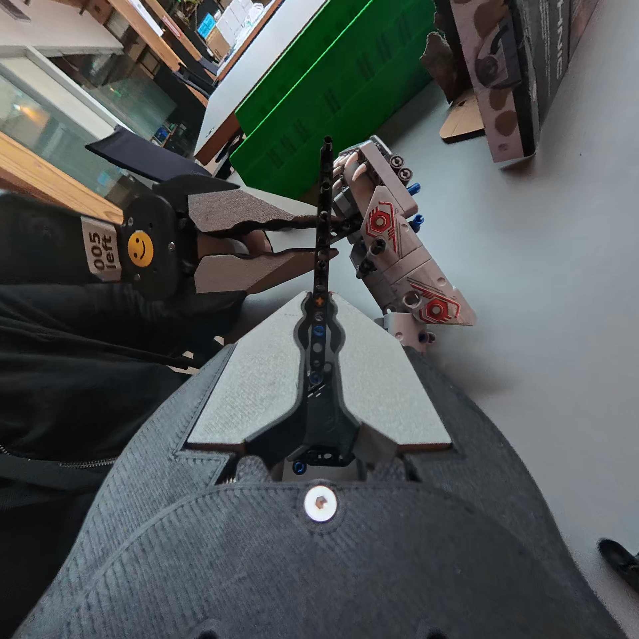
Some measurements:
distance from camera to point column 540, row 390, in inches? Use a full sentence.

Point column 540, row 390 has a depth from the camera of 5.3 in.

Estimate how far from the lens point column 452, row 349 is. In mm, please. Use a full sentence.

The camera is separated from point column 452, row 349 by 170 mm.

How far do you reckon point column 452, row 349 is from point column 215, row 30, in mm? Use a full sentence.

The Euclidean distance from point column 452, row 349 to point column 215, row 30 measures 5228 mm.

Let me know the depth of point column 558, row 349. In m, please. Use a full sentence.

Point column 558, row 349 has a depth from the camera of 0.138 m.

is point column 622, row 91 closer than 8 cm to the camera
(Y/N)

N

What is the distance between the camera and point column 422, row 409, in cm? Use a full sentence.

Measured from the camera, point column 422, row 409 is 7.2 cm away.

